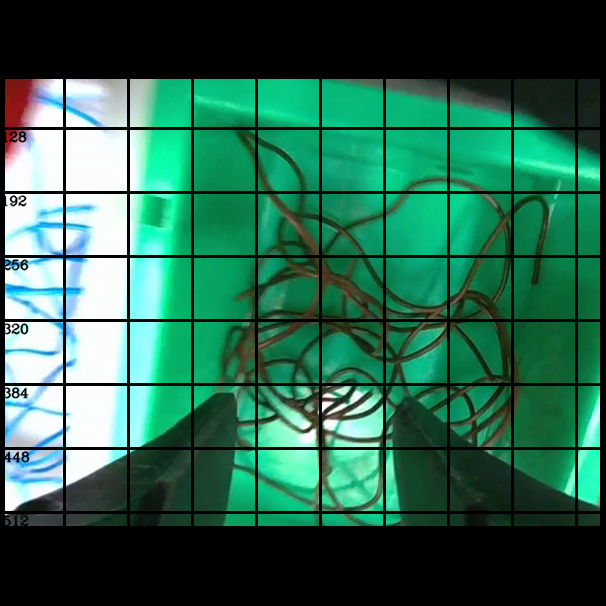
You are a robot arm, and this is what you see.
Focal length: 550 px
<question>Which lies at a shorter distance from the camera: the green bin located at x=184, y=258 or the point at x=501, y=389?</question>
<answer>the green bin located at x=184, y=258</answer>
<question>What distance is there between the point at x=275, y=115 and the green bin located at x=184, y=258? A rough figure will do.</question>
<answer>about 0.04 m</answer>
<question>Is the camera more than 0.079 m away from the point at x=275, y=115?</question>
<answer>yep</answer>
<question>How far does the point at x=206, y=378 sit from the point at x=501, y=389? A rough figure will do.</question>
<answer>about 0.10 m</answer>
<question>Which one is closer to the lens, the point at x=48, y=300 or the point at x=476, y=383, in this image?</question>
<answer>the point at x=476, y=383</answer>
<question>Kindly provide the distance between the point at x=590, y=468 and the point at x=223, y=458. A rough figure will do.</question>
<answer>about 0.08 m</answer>
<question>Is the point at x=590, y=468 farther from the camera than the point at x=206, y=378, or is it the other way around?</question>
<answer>the point at x=206, y=378</answer>
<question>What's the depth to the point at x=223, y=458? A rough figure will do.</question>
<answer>about 0.13 m</answer>
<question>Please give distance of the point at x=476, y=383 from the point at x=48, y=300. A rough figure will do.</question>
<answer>about 0.17 m</answer>
